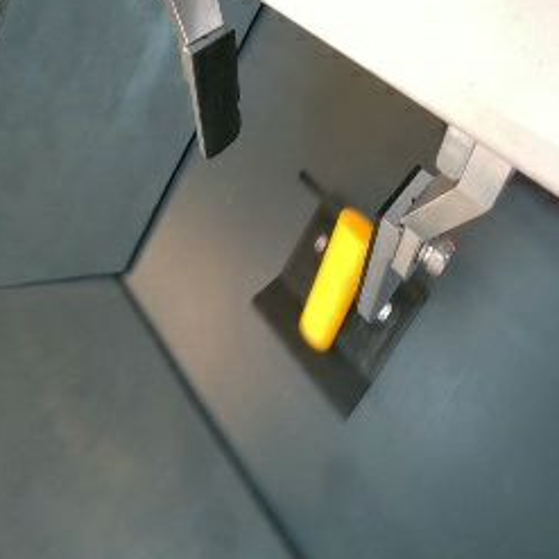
Next: point (23, 261) or point (521, 480), which is closer to the camera? Answer in a sentence.
Answer:
Depth-wise, of point (23, 261) and point (521, 480), the nearer is point (521, 480).
Next: point (261, 419) or point (397, 317), which is closer to the camera? Answer in a sentence.
Answer:
Depth-wise, of point (261, 419) and point (397, 317), the nearer is point (397, 317).
Next: point (69, 308) or point (424, 279), which is closer to the camera? Answer in a sentence.
Answer:
Depth-wise, of point (69, 308) and point (424, 279), the nearer is point (424, 279).
Distance from point (397, 317) to point (521, 480)? Answer in a sentence.
Answer:
A string stretched from point (521, 480) to point (397, 317) would measure 13.2 centimetres.
